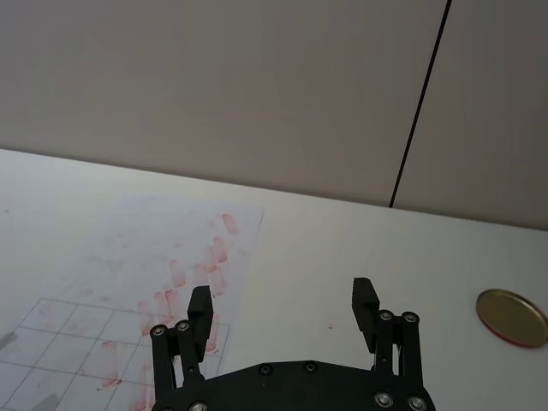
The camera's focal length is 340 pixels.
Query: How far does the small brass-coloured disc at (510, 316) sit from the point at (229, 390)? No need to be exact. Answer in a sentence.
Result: A string stretched from the point at (229, 390) to the small brass-coloured disc at (510, 316) would measure 16in.
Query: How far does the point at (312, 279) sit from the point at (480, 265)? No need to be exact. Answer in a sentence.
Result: A string stretched from the point at (480, 265) to the point at (312, 279) would measure 9in.
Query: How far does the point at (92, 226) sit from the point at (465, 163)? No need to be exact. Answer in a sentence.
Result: A string stretched from the point at (465, 163) to the point at (92, 226) would measure 20in.
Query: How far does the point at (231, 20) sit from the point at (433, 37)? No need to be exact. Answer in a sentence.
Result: A string stretched from the point at (433, 37) to the point at (231, 20) would measure 10in.
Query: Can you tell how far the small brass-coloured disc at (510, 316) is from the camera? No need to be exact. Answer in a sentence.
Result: The camera sees the small brass-coloured disc at (510, 316) at a depth of 15in.
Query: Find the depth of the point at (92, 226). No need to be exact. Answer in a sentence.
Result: In this image, the depth of the point at (92, 226) is roughly 17in.
